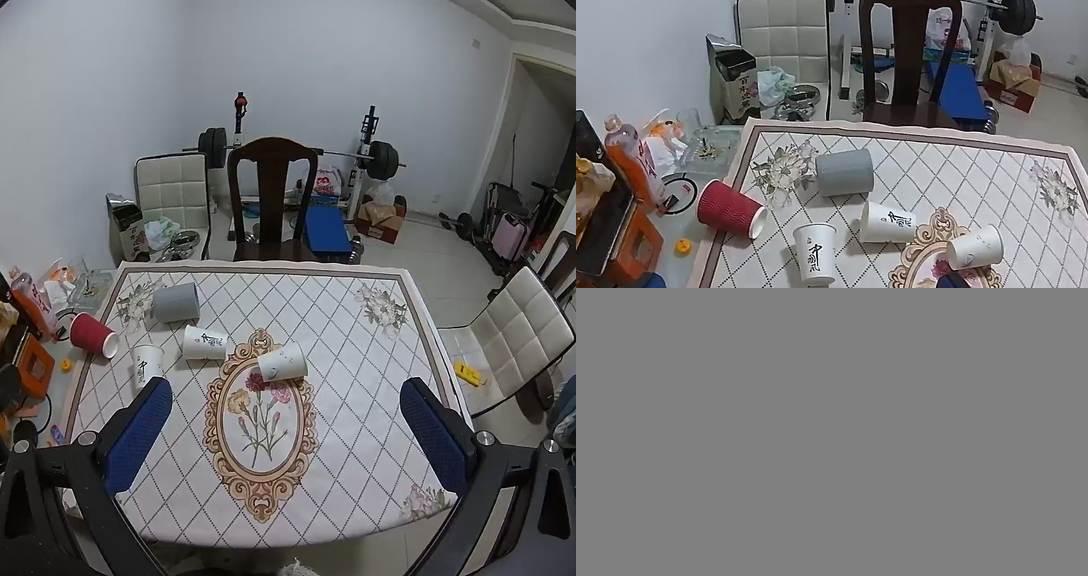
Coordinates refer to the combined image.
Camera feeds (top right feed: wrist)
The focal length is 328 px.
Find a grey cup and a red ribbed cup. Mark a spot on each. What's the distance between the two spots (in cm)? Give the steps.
Grey cup: pixel (844, 172), depth ~ 60.8 cm
Red ribbed cup: pixel (730, 210), depth ~ 57.2 cm
Gap in the image plane ~ 21.9 cm
Depth gap = 60.8 - 57.2 = 3.6 cm
Distance = sqrt(gap in the image plane**2 + depth gap**2) = sqrt(21.9**2 + 3.6**2) = 22.2 cm
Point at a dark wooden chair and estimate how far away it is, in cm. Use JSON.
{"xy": [909, 53], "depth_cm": 123.3}
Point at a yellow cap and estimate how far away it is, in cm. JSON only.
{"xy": [683, 245], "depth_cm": 60.1}
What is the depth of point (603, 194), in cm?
54.1
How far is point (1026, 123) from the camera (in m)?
1.896
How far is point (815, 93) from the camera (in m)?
1.417
